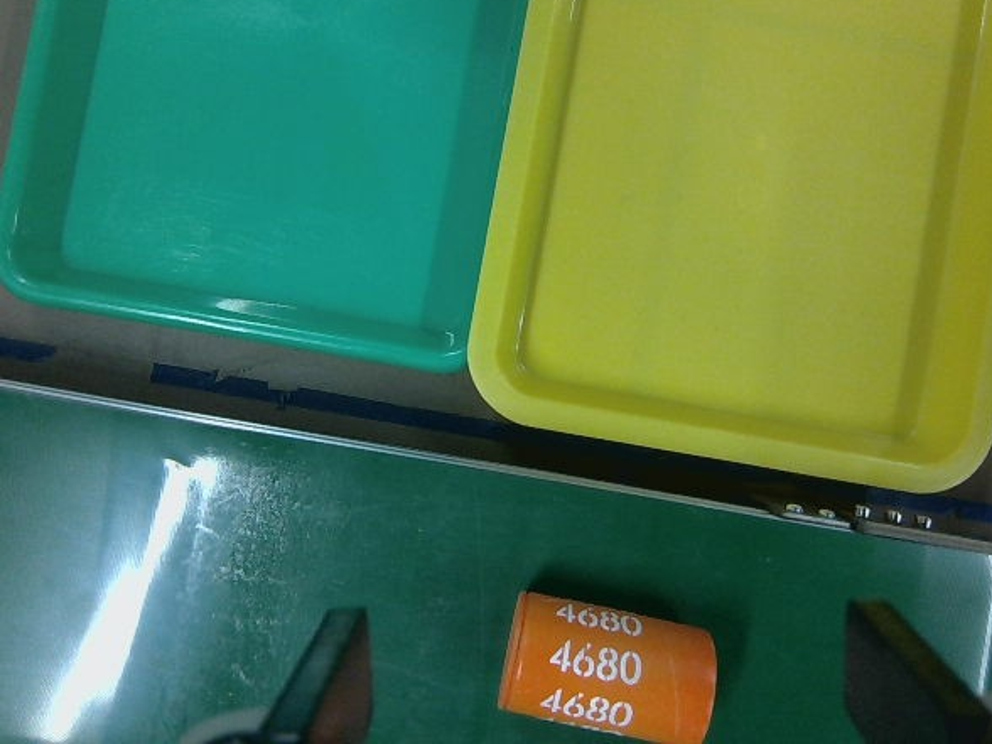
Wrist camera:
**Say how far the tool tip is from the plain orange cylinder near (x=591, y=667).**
About 169 millimetres.

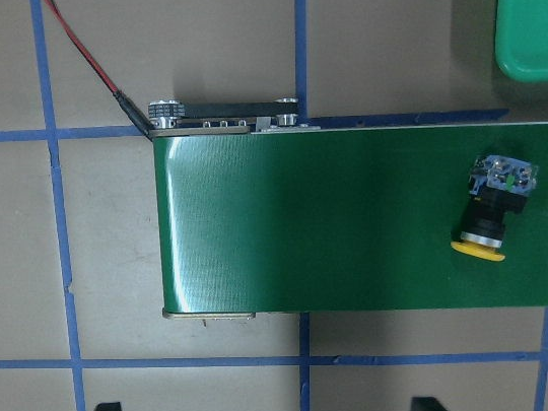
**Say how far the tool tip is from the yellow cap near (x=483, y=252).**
About 283 millimetres.

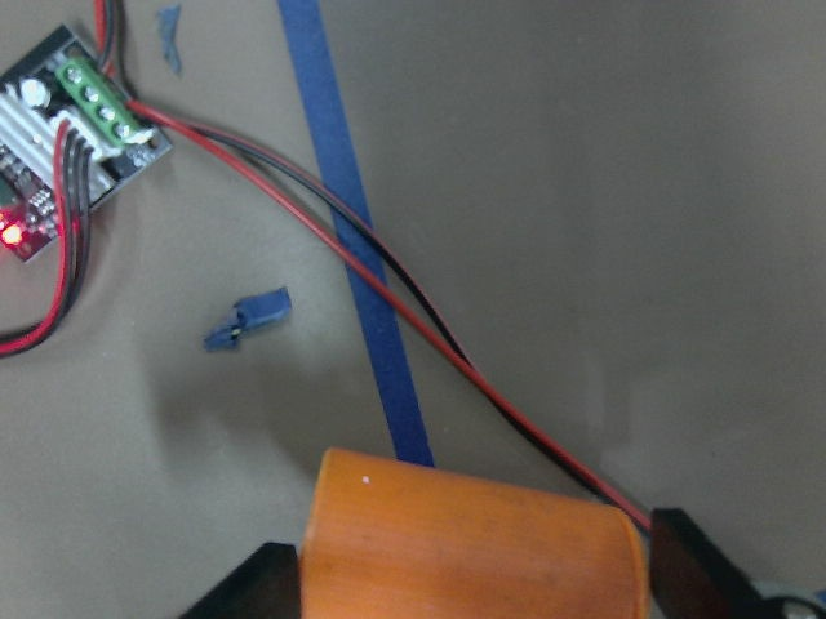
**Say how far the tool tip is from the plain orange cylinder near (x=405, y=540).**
About 32 millimetres.

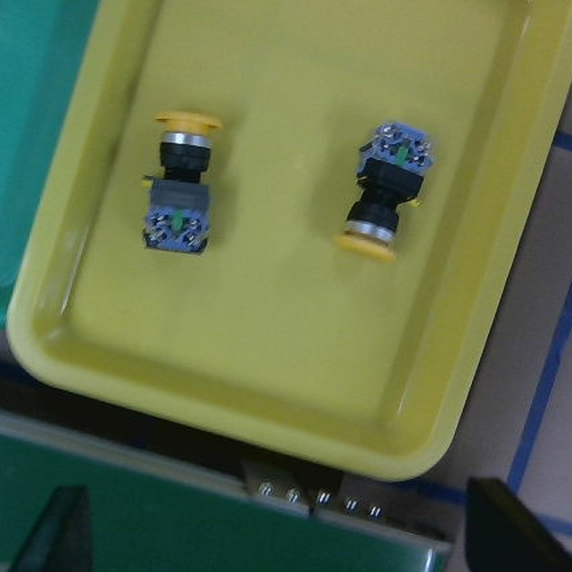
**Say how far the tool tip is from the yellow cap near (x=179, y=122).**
About 233 millimetres.

